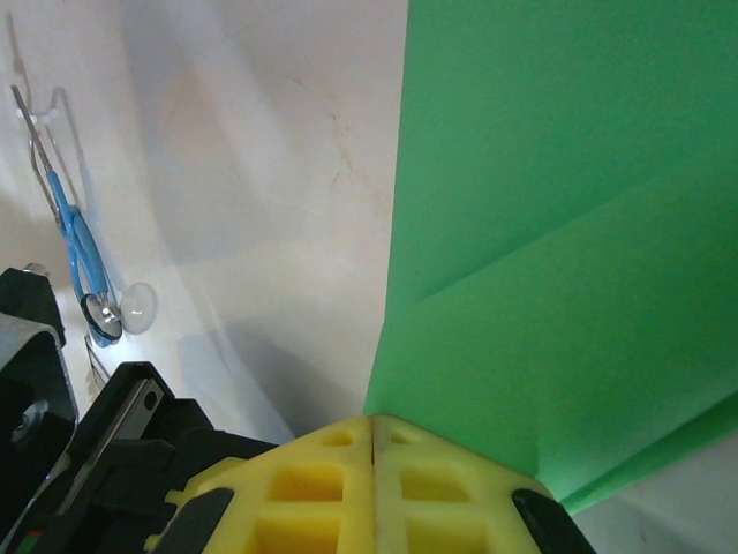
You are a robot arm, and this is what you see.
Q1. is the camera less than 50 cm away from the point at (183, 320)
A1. yep

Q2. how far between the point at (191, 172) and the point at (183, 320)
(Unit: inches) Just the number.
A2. 3.7

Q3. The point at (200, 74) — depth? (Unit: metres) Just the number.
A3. 0.164

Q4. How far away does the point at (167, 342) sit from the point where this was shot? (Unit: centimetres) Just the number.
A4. 28.8

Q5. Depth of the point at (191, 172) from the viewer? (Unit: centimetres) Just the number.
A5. 19.1

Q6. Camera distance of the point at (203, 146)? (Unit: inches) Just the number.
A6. 6.9

